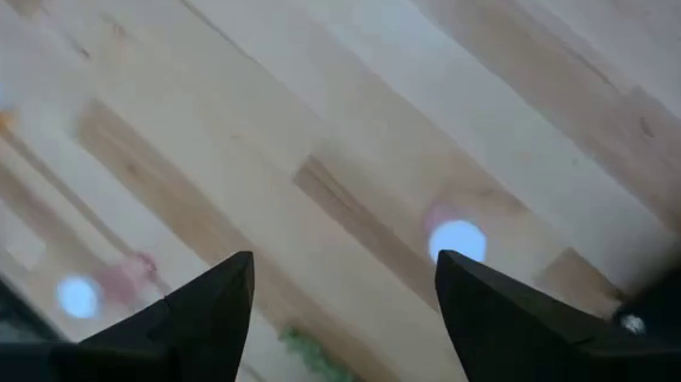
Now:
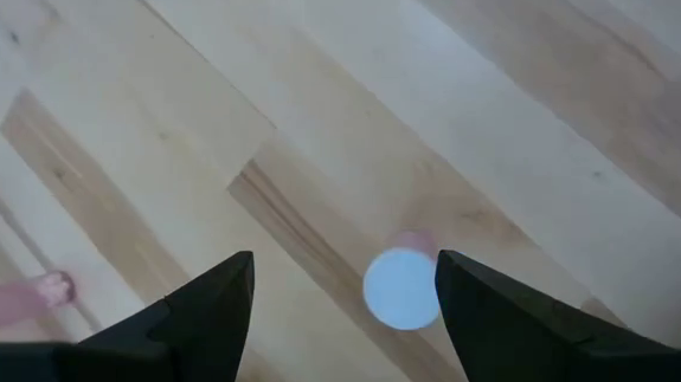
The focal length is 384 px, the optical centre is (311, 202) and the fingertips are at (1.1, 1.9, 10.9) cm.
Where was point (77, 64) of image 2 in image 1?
[148, 76]
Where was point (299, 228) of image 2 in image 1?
[352, 208]
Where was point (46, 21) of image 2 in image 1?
[113, 36]
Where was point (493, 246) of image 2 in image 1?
[504, 216]
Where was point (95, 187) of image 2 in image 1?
[170, 182]
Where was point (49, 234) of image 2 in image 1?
[125, 223]
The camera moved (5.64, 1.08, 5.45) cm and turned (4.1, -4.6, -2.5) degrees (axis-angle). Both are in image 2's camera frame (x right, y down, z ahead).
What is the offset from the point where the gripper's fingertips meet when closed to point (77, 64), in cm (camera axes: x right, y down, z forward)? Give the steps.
Same point in image 1: (148, 76)
Lens distortion: small
Corrected for the turn = (148, 76) rotated by (-4.1, 4.6, 2.5) degrees = (191, 103)
Parallax in x = 191 - 77 = 114 px
Pixels from centre = 191 - 311 = -120 px
Depth = (focal length · move right - pixels from centre · move ahead) / parallax = (384 · 5.64 - (-120) · 5.45) / 114 = (2165.76 - (-654)) / 114 = 2819.76 / 114 = 24.7 cm
Right of the camera ≈ -15.3 cm
Down from the camera ≈ -9.0 cm
Offset = (right, down, depth) - fingertips = (-15.3, -9.0, 24.7) - (1.1, 1.9, 10.9) = (-16.4, -10.9, 13.8) cm
If I closed now, would that point be between the fingertips? no
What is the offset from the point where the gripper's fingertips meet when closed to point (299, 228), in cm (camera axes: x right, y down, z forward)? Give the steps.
Same point in image 1: (352, 208)
Lens distortion: small
Corrected for the turn = (352, 208) rotated by (-4.1, 4.6, 2.5) degrees = (383, 238)
Parallax in x = 383 - 299 = 84 px
Pixels from centre = 383 - 311 = 72 px
Depth = (focal length · move right - pixels from centre · move ahead) / parallax = (384 · 5.64 - 72 · 5.45) / 84 = (2165.76 - 392.4) / 84 = 1773.36 / 84 = 21.1 cm
Right of the camera = (x - centre x) · depth / focal length = (299 - 311) · 21.1 / 384 = -0.7 cm
Down from the camera = (y - centre y) · depth / focal length = (228 - 202) · 21.1 / 384 = 1.4 cm
Offset = (right, down, depth) - fingertips = (-0.7, 1.4, 21.1) - (1.1, 1.9, 10.9) = (-1.8, -0.5, 10.2) cm
If I closed now, would that point be between the fingertips? no
